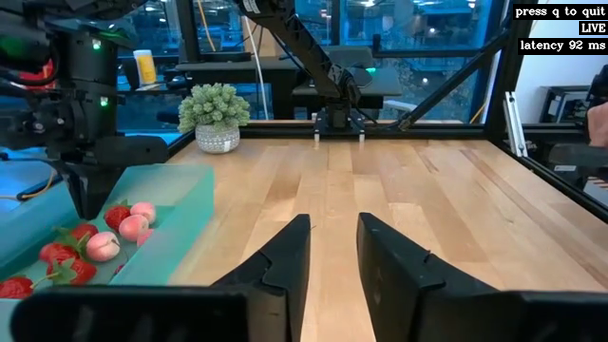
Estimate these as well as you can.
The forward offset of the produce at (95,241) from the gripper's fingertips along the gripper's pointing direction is 20.4cm.
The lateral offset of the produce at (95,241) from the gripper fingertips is 25.2cm left.
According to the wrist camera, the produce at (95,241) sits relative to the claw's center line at 13.6cm down.
